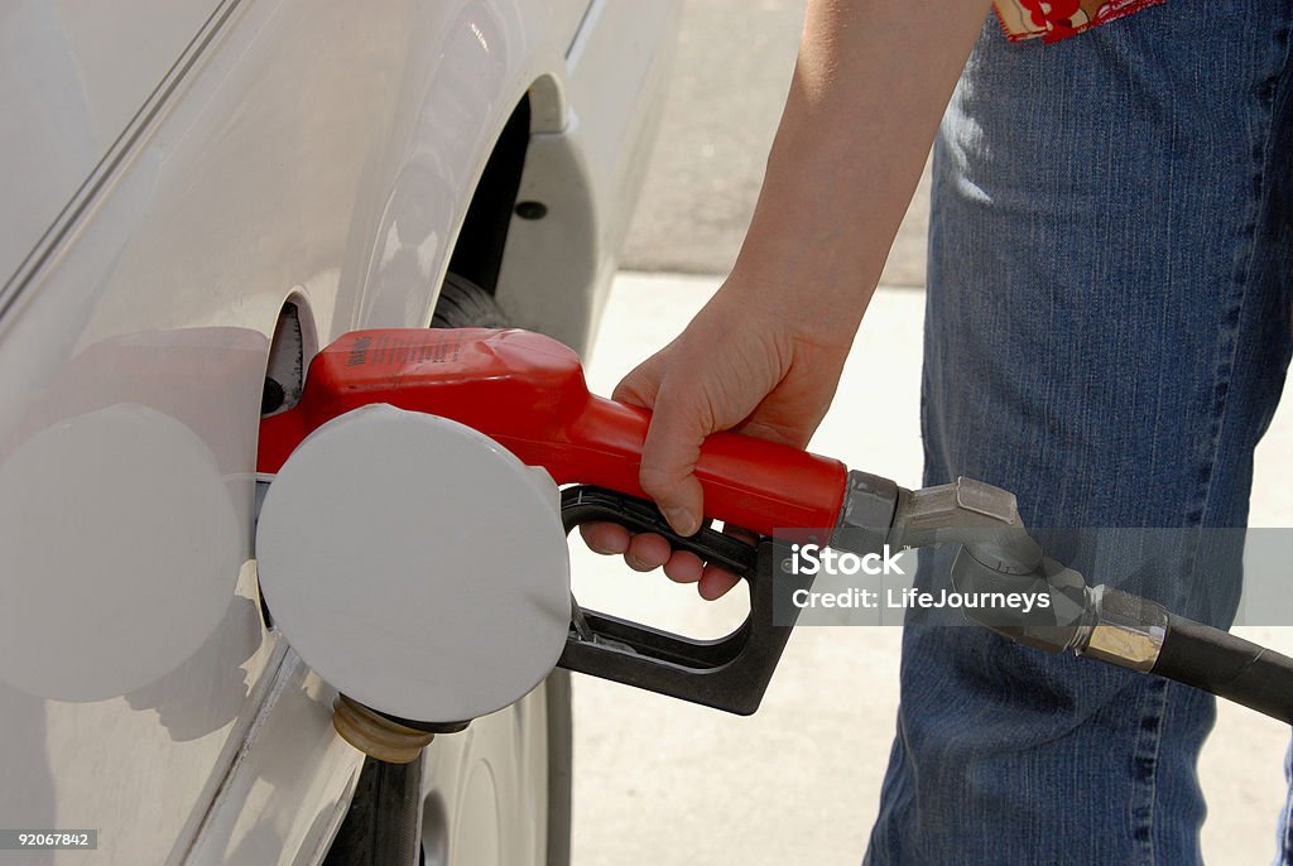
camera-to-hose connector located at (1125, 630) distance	105.3 cm.
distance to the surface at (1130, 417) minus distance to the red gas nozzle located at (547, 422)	21.4 cm.
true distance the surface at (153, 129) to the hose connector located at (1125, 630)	50.3 cm.
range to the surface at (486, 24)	118.5 cm.
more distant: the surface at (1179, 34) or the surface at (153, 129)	The surface at (1179, 34).
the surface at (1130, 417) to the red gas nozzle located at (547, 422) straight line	38.2 cm.
